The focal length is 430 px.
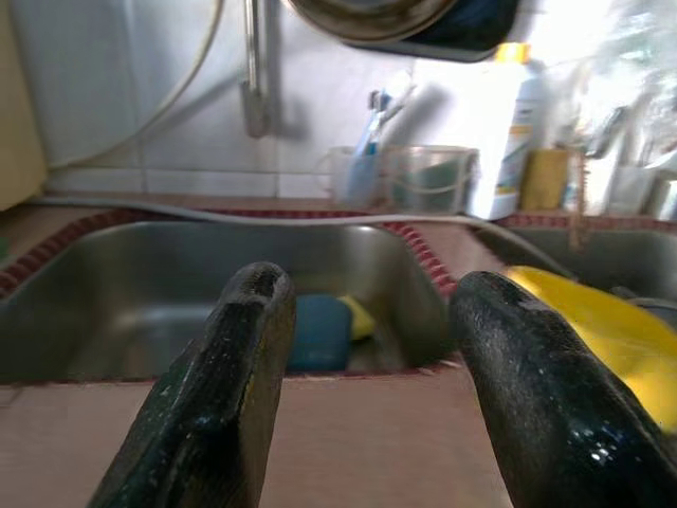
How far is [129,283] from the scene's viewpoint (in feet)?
1.746

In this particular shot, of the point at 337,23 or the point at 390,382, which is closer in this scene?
the point at 390,382

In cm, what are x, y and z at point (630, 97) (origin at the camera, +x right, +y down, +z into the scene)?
(37.7, -20.0, 54.8)

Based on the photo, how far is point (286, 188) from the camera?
0.627m

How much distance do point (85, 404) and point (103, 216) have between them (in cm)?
34.2

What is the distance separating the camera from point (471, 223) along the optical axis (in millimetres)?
566

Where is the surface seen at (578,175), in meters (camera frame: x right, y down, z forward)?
(0.354, -0.115, 0.632)

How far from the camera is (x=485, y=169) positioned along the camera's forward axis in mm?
563

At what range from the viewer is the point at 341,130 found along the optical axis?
0.604 metres

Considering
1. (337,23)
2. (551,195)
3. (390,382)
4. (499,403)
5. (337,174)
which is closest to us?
(499,403)

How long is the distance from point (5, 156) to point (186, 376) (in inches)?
20.93

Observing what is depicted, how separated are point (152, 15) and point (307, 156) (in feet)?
0.840

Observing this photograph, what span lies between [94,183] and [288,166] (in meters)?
0.268

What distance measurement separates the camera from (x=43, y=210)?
1.678ft

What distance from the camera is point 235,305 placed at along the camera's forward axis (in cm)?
7.7

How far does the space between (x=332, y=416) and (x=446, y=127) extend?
0.498 meters

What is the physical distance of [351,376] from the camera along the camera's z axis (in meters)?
0.273

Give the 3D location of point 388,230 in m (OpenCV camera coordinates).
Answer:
(0.061, -0.028, 0.553)

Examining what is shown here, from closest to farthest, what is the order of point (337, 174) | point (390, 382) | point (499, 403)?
point (499, 403)
point (390, 382)
point (337, 174)

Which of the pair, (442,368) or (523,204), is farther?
(523,204)

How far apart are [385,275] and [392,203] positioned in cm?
9.6

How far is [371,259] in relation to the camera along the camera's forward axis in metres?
0.573

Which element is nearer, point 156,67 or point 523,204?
point 156,67
